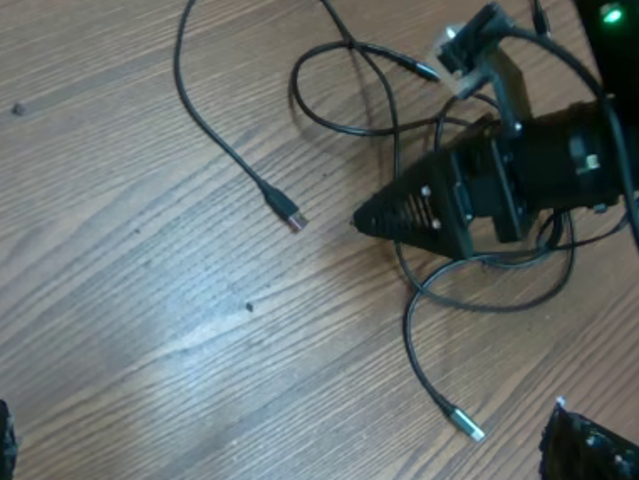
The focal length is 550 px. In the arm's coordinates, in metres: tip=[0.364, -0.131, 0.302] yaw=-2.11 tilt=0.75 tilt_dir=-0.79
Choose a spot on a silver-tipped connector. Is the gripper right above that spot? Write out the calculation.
Silver-tipped connector: pixel (458, 417)
Going straight down, the gripper lands at: (183, 399)
Error right in the image ≈ 0.214 m
Error up in the image ≈ -0.012 m
Image right, in the arm's axes = (cos(yaw), sin(yaw)) = (cos(-2.11), sin(-2.11)) = (-0.513, -0.858)
Image up, in the arm's axes = (-sin(yaw), cos(yaw)) = (0.858, -0.513)
Move = error right × image right + error up × image up = 0.214 × (-0.513, -0.858) + (-0.012) × (0.858, -0.513) = (-0.120, -0.177) m
Goal = tip + move = (0.364, -0.131) + (-0.120, -0.177) = (0.244, -0.308) m
Distance to move = √((-0.120)² + (-0.177)²) = 0.214 m
Lined up (within 0.02 m)? 0.214 ≥ 0.02, so no
